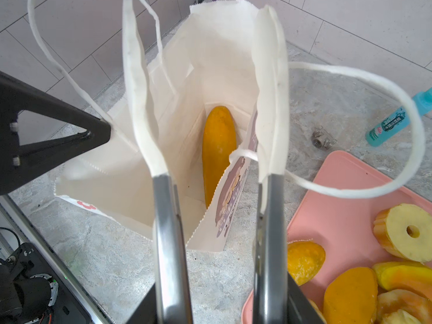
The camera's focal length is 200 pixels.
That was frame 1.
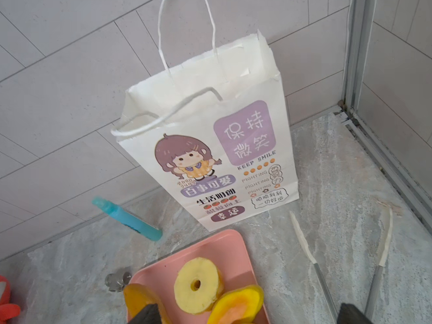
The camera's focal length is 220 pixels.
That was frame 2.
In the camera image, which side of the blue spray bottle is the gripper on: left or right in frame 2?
right
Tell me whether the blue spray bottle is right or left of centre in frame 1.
right
